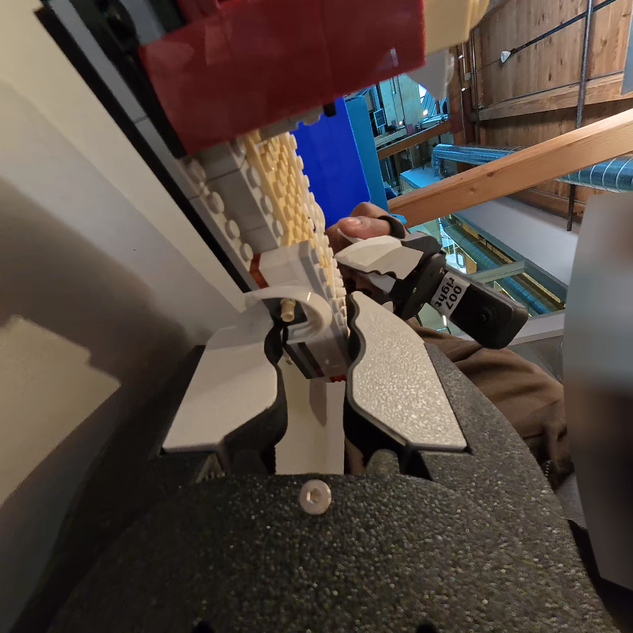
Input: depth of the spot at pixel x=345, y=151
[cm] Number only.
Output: 32
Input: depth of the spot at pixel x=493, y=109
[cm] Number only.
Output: 415
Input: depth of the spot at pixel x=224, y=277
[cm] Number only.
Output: 17
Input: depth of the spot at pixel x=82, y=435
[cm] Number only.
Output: 8
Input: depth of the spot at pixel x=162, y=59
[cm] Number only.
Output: 5
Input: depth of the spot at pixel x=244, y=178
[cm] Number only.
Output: 7
